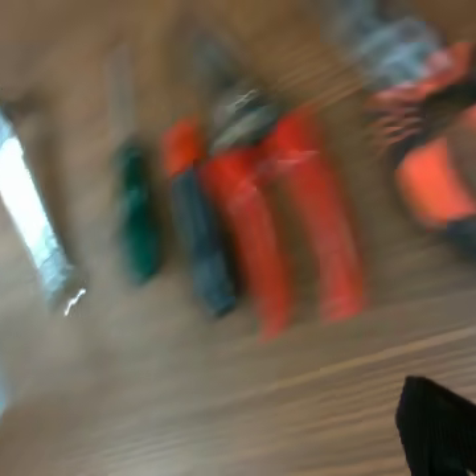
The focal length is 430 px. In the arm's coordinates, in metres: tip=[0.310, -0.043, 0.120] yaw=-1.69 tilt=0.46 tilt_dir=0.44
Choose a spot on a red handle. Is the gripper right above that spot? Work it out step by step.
Red handle: pixel (306, 172)
Where the gripper would land: (254, 293)
Offset right in the picture ≈ 0.025 m
Offset up in the picture ≈ 0.060 m
Picture right, in the arm's axes = (cos(yaw), sin(yaw)) = (cos(-1.69), sin(-1.69)) = (-0.119, -0.993)
Picture up, in the arm's axes = (-sin(yaw), cos(yaw)) = (0.993, -0.119)
Move = offset right × picture right + offset up × picture up = 0.025 × (-0.119, -0.993) + 0.060 × (0.993, -0.119) = (0.057, -0.032) m
Target = tip + move = (0.310, -0.043) + (0.057, -0.032) = (0.367, -0.075) m
Distance to move = √(0.057² + (-0.032)²) = 0.065 m
Lined up (within 0.02 m)? 0.065 ≥ 0.02, so no
